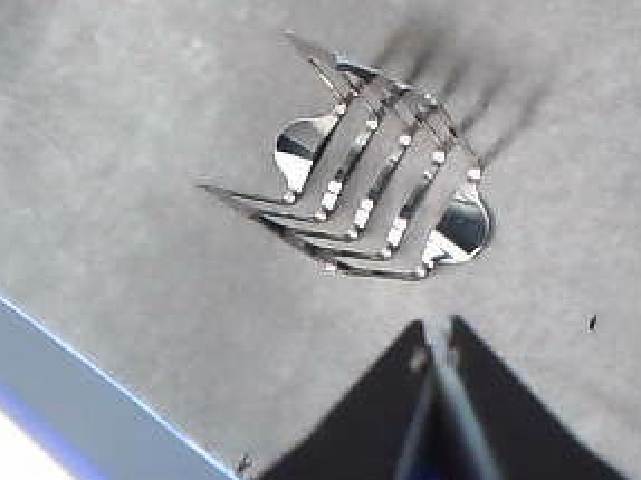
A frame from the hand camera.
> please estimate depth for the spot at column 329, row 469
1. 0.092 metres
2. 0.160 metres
1
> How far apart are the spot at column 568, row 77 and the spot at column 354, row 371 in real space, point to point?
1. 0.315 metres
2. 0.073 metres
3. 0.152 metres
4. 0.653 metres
3
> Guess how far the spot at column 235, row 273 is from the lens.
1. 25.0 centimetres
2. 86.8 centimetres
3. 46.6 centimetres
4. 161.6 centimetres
3
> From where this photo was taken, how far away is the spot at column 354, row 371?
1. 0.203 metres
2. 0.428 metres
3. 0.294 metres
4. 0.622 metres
2
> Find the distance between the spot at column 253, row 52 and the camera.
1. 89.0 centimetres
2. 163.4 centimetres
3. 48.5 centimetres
3
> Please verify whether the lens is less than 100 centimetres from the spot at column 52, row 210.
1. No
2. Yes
2
